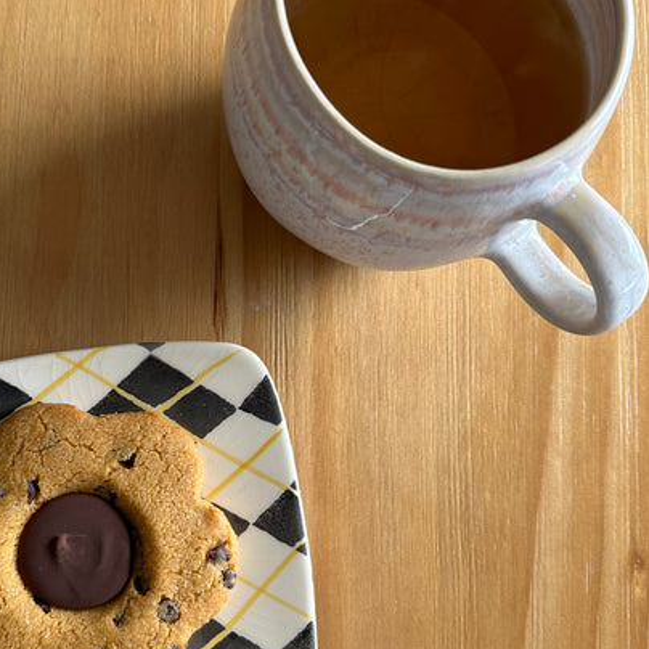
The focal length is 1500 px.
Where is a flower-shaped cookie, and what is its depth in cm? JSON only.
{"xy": [82, 558], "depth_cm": 41.9}
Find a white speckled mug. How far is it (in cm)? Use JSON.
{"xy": [412, 191], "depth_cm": 35.8}
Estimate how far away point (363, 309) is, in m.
0.456
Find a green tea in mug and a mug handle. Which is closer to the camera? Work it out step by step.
Green tea in mug: pixel (436, 36), depth ≈ 42.1 cm
Mug handle: pixel (591, 251), depth ≈ 36.3 cm
Depths: 36.3 < 42.1
Answer: mug handle
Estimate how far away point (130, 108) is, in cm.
45.7
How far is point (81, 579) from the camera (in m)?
0.419
